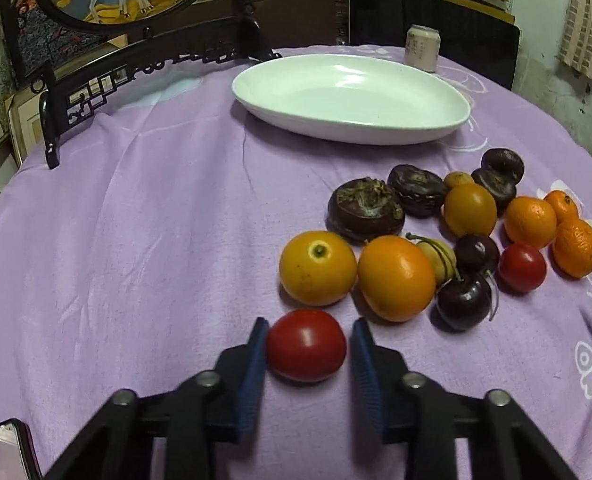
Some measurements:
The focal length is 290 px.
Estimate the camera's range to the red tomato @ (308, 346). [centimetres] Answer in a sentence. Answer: The distance from the camera to the red tomato @ (308, 346) is 9.9 cm.
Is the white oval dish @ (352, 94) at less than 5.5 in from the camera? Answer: no
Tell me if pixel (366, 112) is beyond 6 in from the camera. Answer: yes
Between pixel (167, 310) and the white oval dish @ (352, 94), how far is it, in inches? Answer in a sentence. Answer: A straight line from the white oval dish @ (352, 94) to pixel (167, 310) would be 12.0 in long.
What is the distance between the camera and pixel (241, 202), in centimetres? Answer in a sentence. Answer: The distance from the camera to pixel (241, 202) is 18.9 cm.
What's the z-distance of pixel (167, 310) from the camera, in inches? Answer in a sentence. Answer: Looking through the camera, pixel (167, 310) is about 5.4 in away.
